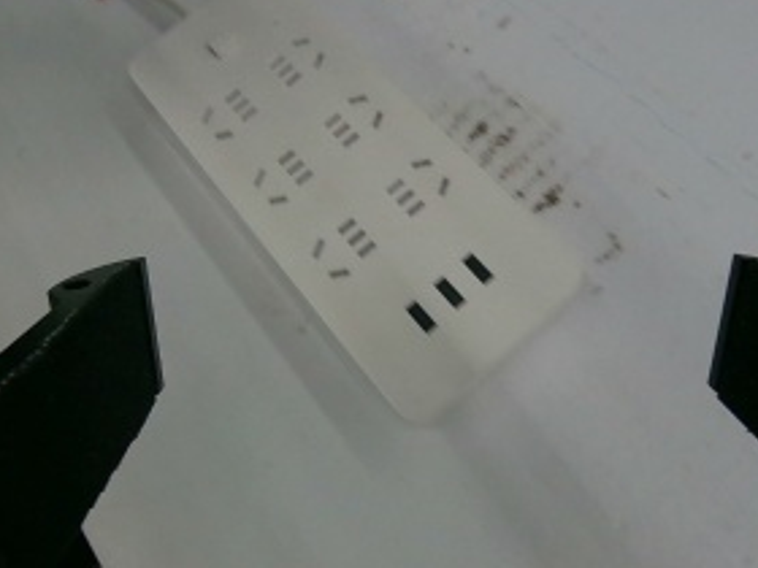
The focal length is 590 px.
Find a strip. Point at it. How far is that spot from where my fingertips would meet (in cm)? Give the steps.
Where the fingertips would meet: pixel (416, 277), depth: about 11.2 cm
Strip: pixel (353, 185), depth: about 23.8 cm
Ahead = object depth - fingertip depth = 23.8 - 11.2 = 12.6 cm
Right of the fingertips: about -1.6 cm
Down from the fingertips: about -3.0 cm
Straight-line distance = sqrt(ahead^2 + right^2 + down^2) = sqrt(12.6^2 + (-1.6)^2 + (-3.0)^2) = 13.1 cm
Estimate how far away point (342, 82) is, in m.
0.26
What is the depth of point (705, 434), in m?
0.21
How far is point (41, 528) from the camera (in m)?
0.07
